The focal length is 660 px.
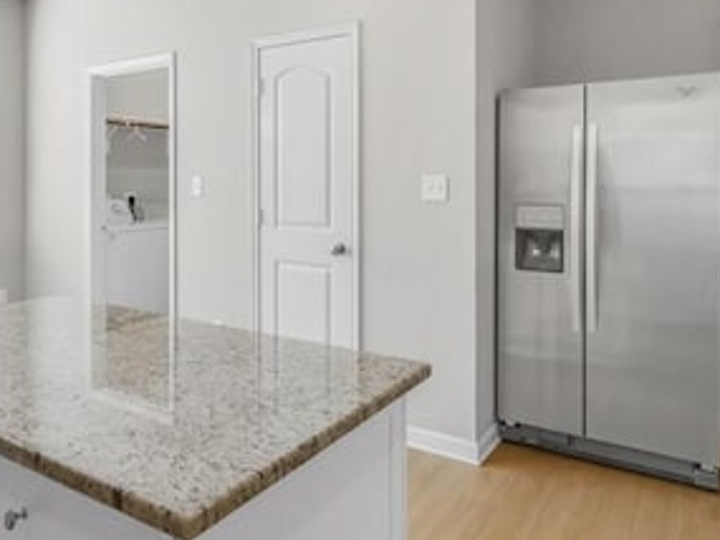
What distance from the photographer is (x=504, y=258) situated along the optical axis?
3316 millimetres

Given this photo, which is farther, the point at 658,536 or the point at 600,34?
the point at 600,34

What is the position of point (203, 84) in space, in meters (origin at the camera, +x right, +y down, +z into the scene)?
(-0.96, -1.14, 3.81)

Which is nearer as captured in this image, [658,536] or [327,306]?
[658,536]

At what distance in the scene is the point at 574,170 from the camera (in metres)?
3.08

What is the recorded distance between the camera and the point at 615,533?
2684mm

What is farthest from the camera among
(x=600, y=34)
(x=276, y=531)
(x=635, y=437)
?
(x=600, y=34)

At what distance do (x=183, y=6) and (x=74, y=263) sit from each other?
2.06m

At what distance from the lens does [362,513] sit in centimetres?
130

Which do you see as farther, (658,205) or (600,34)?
(600,34)

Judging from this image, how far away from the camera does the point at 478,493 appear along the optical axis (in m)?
2.95

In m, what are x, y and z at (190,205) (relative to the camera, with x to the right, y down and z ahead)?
(-1.06, -0.41, 3.96)

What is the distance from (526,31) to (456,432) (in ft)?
7.22

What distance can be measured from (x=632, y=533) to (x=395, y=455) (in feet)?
5.47

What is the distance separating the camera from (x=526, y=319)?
3.29 metres

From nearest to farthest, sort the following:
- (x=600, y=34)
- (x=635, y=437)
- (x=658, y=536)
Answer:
1. (x=658, y=536)
2. (x=635, y=437)
3. (x=600, y=34)

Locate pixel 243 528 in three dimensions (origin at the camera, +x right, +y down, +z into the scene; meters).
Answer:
(-0.17, 0.36, 0.98)

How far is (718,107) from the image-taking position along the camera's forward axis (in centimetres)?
279

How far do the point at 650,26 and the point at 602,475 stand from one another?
2344 mm

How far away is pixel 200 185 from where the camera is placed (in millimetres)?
3896

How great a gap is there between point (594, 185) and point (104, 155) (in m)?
3.36

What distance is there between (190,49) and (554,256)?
240 centimetres

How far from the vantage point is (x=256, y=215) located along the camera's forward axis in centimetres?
370
